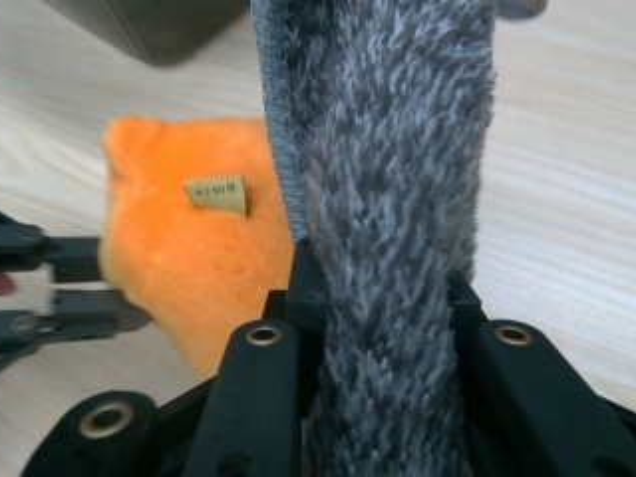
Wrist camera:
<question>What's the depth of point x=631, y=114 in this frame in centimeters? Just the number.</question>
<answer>26.4</answer>
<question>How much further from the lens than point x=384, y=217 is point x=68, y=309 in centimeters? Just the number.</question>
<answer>8.4</answer>
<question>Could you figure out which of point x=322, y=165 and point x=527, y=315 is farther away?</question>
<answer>point x=527, y=315</answer>
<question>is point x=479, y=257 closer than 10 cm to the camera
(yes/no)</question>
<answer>No</answer>
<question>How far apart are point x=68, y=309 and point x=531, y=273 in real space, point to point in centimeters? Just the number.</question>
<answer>21.3</answer>
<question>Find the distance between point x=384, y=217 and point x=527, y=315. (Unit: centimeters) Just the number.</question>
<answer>17.8</answer>
